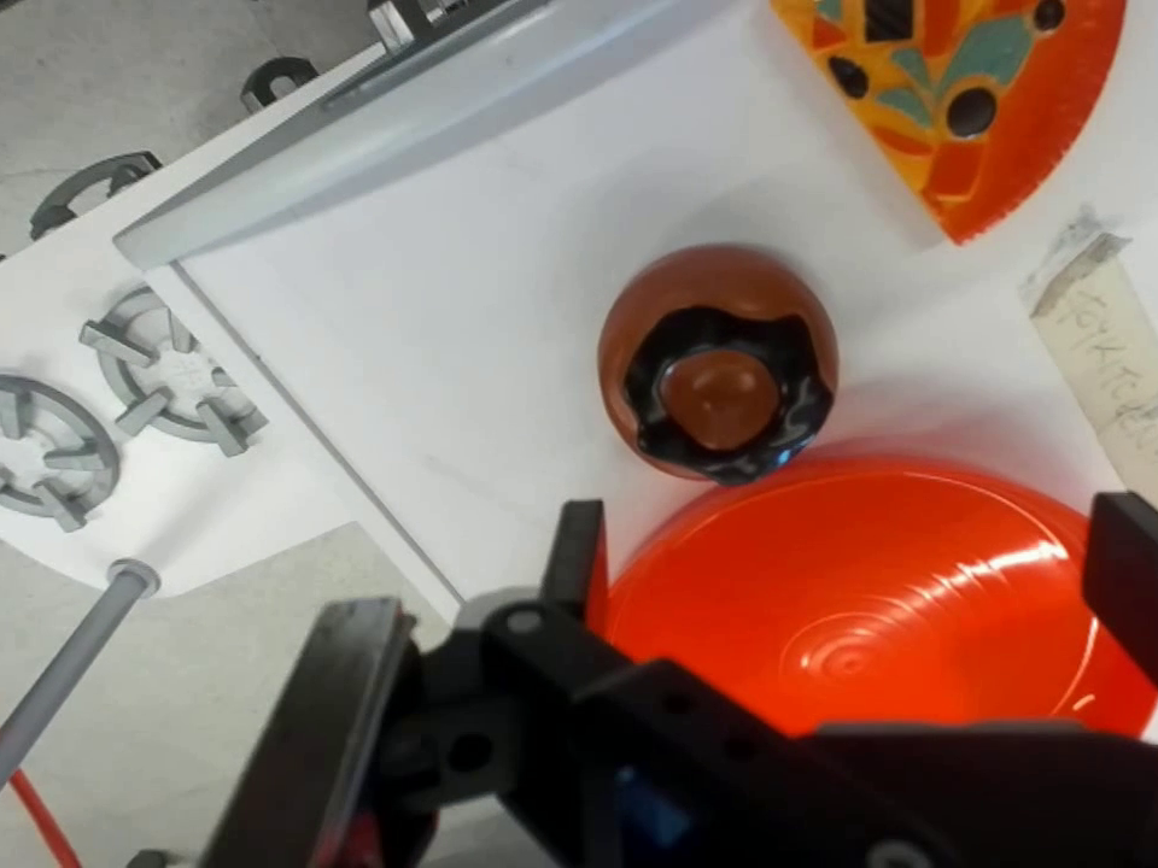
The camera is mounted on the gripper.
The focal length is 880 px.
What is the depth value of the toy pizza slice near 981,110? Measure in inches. Approx. 7.3 in.
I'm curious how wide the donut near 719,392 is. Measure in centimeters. Approx. 5.8 cm.
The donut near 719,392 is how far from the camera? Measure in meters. Approx. 0.205 m.
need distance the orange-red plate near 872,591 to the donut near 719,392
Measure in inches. Approx. 4.2 in.
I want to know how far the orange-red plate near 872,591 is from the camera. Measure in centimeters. Approx. 27.8 cm.
